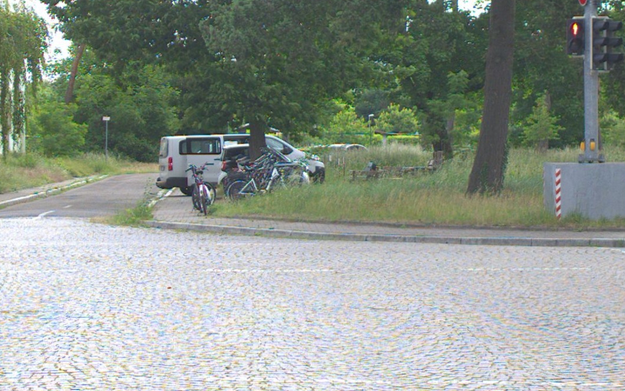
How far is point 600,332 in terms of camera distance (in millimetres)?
16237

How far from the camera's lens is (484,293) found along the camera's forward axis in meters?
20.4

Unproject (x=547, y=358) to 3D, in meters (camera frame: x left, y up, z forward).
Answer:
(-1.65, -1.14, 14.30)

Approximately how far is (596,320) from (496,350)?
2785 mm

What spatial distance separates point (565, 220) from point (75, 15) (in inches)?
909

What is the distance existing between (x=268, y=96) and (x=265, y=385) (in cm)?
4058

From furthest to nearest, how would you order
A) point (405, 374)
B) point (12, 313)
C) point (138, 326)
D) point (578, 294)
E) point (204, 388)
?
point (578, 294) > point (12, 313) > point (138, 326) > point (405, 374) > point (204, 388)

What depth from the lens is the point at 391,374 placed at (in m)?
13.2

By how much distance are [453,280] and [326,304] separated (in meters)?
3.53

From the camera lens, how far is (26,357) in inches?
552

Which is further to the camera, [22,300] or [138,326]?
[22,300]

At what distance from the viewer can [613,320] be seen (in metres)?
17.3

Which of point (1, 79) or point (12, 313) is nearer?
point (12, 313)

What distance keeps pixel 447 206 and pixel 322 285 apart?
1465 cm

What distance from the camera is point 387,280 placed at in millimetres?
22018

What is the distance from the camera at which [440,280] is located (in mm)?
21975

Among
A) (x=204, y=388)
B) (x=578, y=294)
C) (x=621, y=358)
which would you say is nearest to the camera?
(x=204, y=388)

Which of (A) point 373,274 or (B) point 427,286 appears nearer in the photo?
(B) point 427,286

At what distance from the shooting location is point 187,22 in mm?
52356

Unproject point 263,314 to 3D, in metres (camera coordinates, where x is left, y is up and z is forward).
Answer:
(0.42, -1.03, 17.54)

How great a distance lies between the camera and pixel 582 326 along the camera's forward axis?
55.1 ft

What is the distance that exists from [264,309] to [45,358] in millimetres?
4546

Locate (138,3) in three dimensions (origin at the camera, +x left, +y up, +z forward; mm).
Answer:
(4556, 5000, 52869)
